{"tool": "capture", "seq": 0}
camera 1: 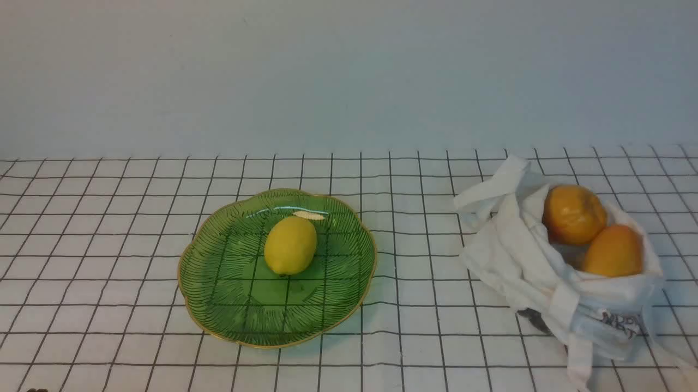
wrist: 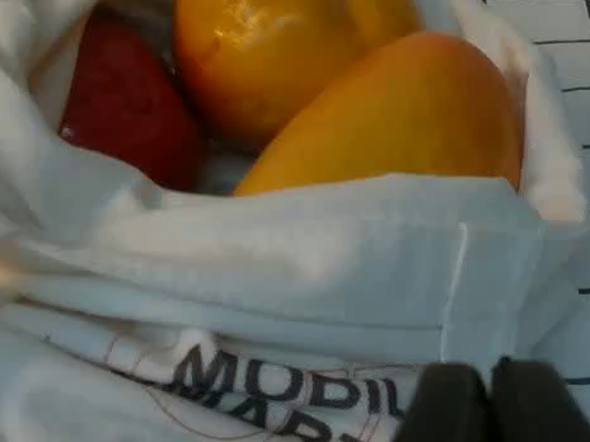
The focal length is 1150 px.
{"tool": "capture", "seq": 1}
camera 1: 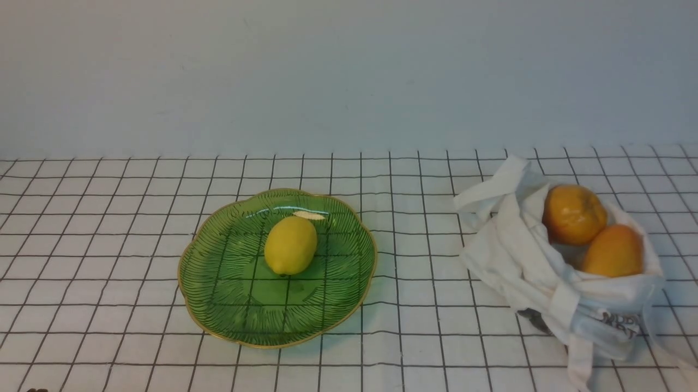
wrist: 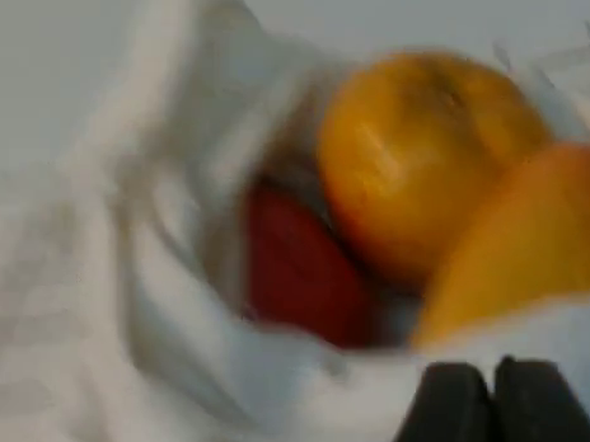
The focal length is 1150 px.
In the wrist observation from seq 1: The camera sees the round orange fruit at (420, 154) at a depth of 0.362 meters.
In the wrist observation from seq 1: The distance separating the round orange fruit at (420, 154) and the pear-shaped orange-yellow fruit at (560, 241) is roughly 0.066 meters.
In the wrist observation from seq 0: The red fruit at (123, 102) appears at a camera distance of 0.342 meters.
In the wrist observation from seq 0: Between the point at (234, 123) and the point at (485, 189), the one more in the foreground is the point at (485, 189).
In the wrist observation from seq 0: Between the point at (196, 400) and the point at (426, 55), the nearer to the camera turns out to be the point at (196, 400).
